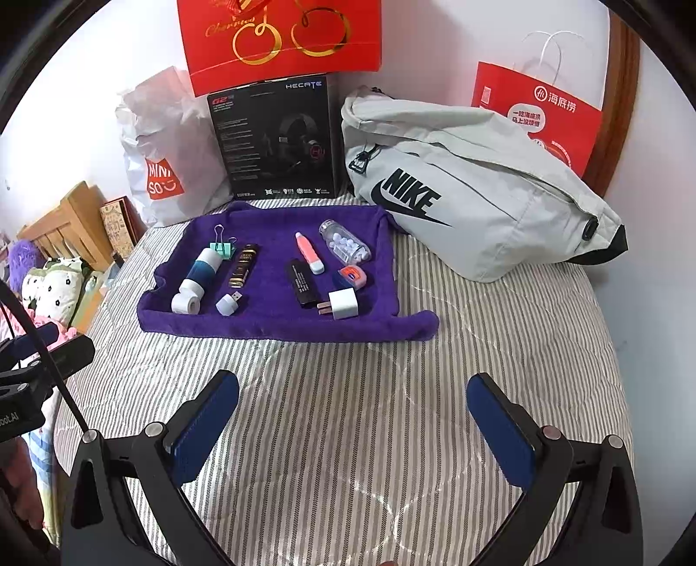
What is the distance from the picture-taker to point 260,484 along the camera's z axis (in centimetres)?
19.5

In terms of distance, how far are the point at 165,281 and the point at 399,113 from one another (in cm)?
39.1

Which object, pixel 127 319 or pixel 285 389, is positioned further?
pixel 127 319

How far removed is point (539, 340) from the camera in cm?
27.7

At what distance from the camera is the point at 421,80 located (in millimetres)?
340

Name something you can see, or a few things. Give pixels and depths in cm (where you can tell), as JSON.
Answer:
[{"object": "clear pill bottle", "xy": [343, 247]}, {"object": "white-and-blue cylinder", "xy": [195, 274], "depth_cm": 31.2}, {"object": "white charger plug", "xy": [342, 304], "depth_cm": 28.4}, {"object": "purple towel", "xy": [278, 322], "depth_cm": 26.5}, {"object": "grey Nike bag", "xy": [473, 191], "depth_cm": 26.6}]

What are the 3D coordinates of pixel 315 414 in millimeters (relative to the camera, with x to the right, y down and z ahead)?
(-37, 115, 243)

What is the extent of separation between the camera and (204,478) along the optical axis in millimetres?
192

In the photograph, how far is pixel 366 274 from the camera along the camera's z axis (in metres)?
0.34

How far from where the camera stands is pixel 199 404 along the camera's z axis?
0.08 meters

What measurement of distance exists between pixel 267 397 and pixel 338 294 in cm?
13.4

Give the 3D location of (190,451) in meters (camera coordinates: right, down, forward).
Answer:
(-0.054, 0.051, 0.065)

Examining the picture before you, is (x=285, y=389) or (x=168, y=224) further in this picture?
(x=168, y=224)

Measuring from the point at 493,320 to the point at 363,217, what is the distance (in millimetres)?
231

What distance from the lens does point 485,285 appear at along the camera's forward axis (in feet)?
1.10

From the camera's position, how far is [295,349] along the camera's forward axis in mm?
287

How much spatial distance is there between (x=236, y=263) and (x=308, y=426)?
25.3cm

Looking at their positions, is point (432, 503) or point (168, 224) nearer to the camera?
point (432, 503)
